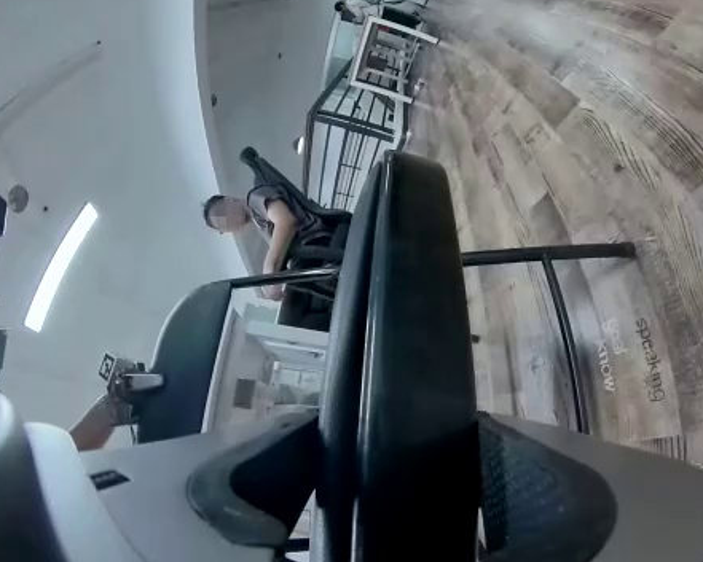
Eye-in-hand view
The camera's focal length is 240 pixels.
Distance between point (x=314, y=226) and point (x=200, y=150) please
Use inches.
The distance is about 99.4 in.
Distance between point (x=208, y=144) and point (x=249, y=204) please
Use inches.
The distance is about 80.8 in.
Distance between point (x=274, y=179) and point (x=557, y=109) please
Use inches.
The distance is about 47.0 in.
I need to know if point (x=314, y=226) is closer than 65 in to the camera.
yes
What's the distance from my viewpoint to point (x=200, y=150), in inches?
The camera is 99.5 in from point (x=200, y=150).
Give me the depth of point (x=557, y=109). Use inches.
It's 15.5 in away.
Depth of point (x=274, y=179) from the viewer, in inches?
46.8 in from the camera.
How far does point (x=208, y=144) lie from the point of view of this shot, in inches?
Depth: 96.1 in.
